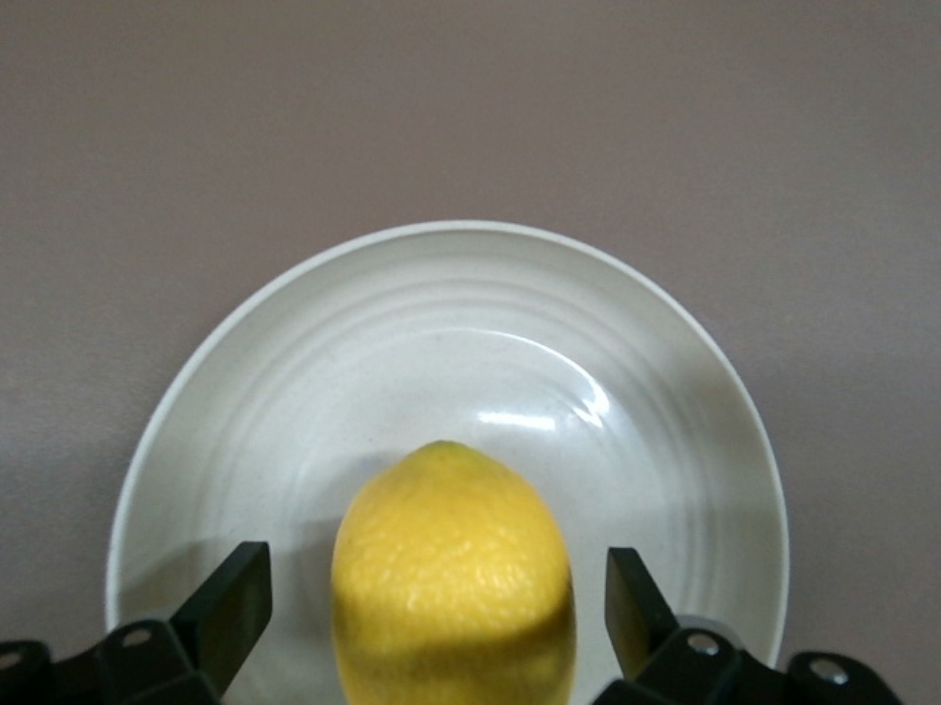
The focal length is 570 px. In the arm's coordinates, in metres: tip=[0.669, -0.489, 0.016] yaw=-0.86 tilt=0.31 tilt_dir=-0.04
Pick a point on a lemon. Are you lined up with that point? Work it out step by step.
Lemon: at (452, 573)
Spot straight below the gripper: (439, 574)
Gap right in the picture ≈ -0.004 m
Gap up in the picture ≈ 0.010 m
Picture right, in the arm's axes = (cos(yaw), sin(yaw)) = (cos(-0.86), sin(-0.86)) = (0.652, -0.758)
Picture up, in the arm's axes = (-sin(yaw), cos(yaw)) = (0.758, 0.652)
Move = gap right × picture right + gap up × picture up = -0.004 × (0.652, -0.758) + 0.010 × (0.758, 0.652) = (0.005, 0.010) m
Target = tip + move = (0.669, -0.489) + (0.005, 0.010) = (0.674, -0.479) m
Distance to move = √(0.005² + 0.010²) = 0.011 m
Lined up (within 0.02 m)? 0.011 < 0.02, so yes
